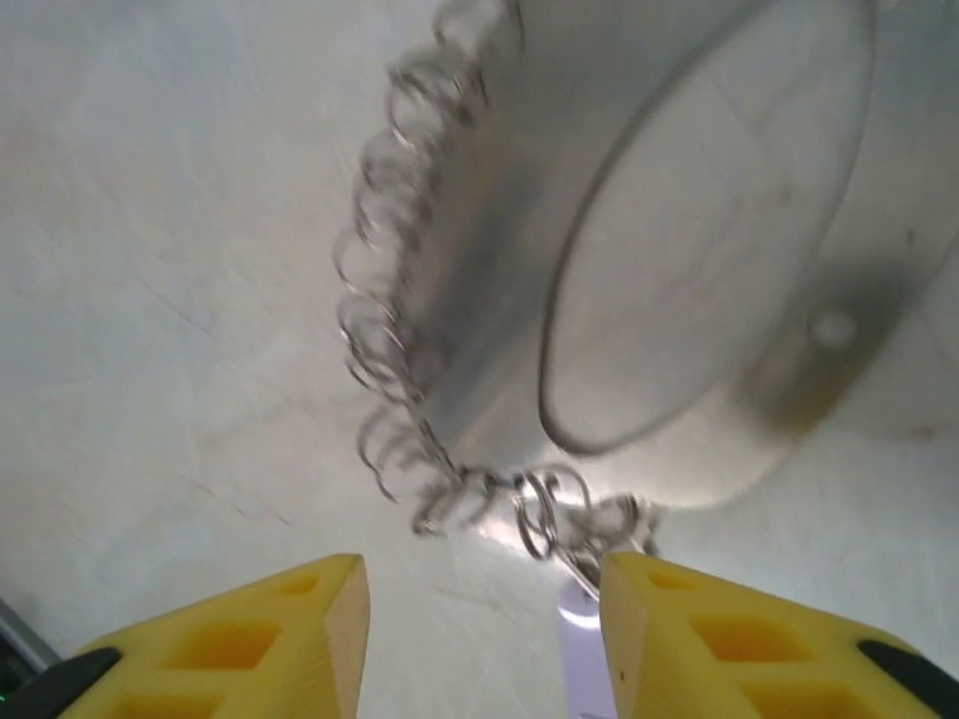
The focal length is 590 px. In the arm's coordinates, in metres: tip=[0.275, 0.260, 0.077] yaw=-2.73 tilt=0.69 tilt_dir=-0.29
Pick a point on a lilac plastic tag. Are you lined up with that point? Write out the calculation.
Lilac plastic tag: pixel (580, 640)
Spot straight below the gripper: (621, 490)
Gap right in the picture ≈ -0.012 m
Gap up in the picture ≈ -0.043 m
Picture right, in the arm's axes = (cos(yaw), sin(yaw)) = (cos(-2.73), sin(-2.73)) = (-0.916, -0.400)
Picture up, in the arm's axes = (-sin(yaw), cos(yaw)) = (0.400, -0.916)
Move = gap right × picture right + gap up × picture up = -0.012 × (-0.916, -0.400) + (-0.043) × (0.400, -0.916) = (-0.006, 0.044) m
Goal = tip + move = (0.275, 0.260) + (-0.006, 0.044) = (0.269, 0.304) m
Length of the move = √((-0.006)² + 0.044²) = 0.044 m
Lined up (within 0.02 m)? 0.044 ≥ 0.02, so no
